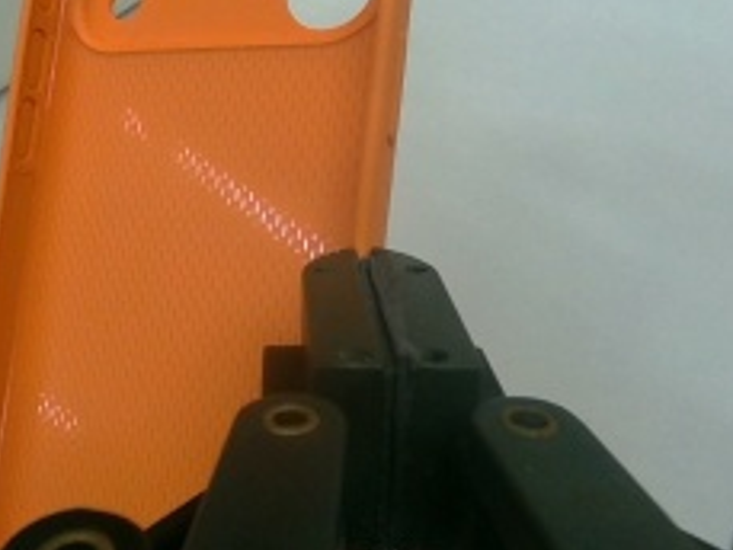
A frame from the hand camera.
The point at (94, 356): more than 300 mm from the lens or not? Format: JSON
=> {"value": false}
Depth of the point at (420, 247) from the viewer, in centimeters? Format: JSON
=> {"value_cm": 24.7}
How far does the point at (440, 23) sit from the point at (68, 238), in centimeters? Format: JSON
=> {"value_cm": 23.4}
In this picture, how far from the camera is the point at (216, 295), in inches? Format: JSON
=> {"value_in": 4.3}
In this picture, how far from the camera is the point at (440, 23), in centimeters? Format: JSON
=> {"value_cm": 31.1}
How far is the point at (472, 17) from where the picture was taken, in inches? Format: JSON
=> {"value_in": 12.2}
